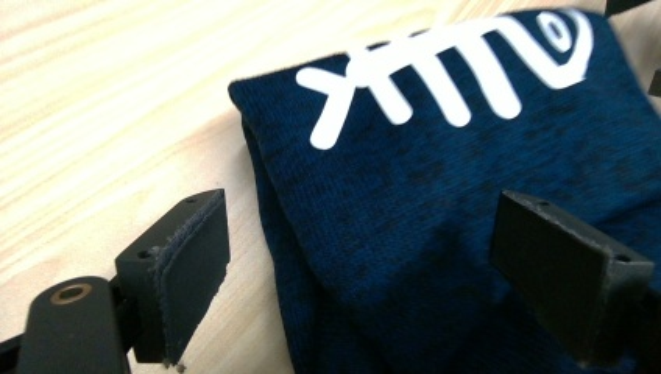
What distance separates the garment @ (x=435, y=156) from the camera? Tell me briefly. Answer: 12.9 cm from the camera.
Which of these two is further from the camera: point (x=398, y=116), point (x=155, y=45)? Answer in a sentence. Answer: That would be point (x=155, y=45).
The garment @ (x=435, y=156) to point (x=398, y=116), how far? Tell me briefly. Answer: roughly 2.2 cm
